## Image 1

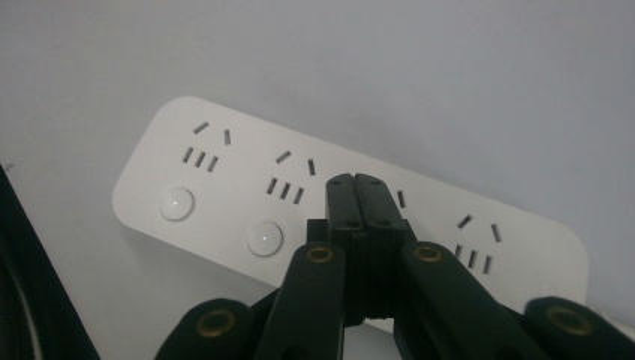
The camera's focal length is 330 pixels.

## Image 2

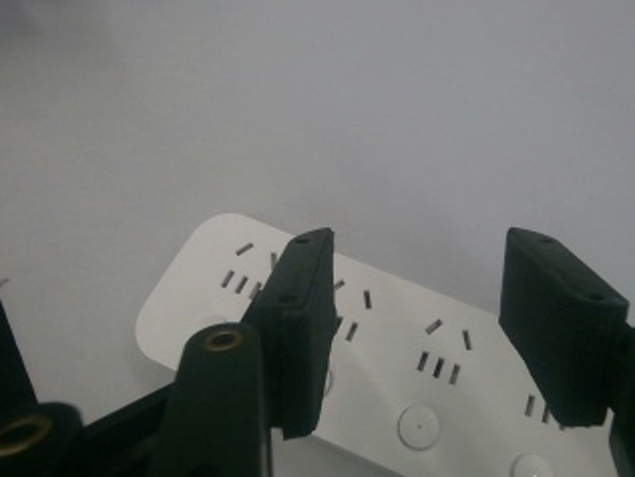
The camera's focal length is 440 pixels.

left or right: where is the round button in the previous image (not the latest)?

Left

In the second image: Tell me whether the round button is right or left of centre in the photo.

Right

